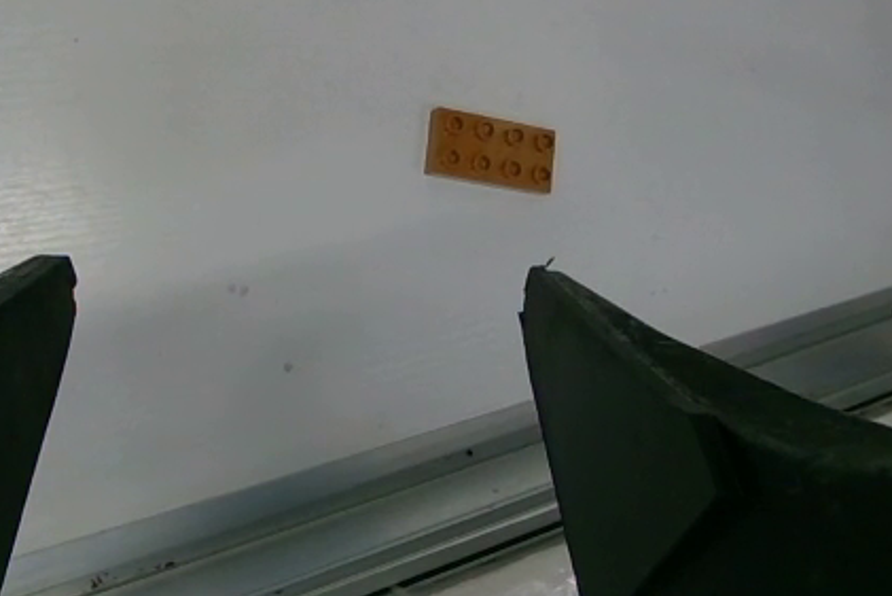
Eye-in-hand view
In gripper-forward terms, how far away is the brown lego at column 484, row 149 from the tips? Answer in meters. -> Roughly 0.184 m
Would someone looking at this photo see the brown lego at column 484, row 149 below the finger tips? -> No
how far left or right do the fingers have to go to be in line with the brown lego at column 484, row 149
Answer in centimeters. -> Right by 7.9 cm
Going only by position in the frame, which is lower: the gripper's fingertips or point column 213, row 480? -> Point column 213, row 480
